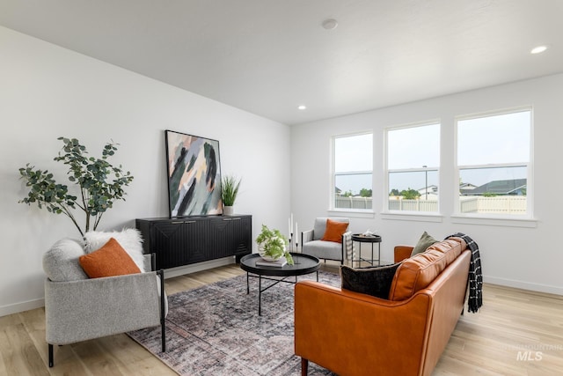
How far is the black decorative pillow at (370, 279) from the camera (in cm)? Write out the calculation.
Opposite edges: (340, 267), (399, 265)
True span ≈ 34.3 cm
Apparent span = √((399 - 340)² + (267 - 265)²) = 59 px
Focal length ≈ 280 px
Distance = focal length × true span / apparent span = 280 × 34.3 / 59 = 162.8 cm
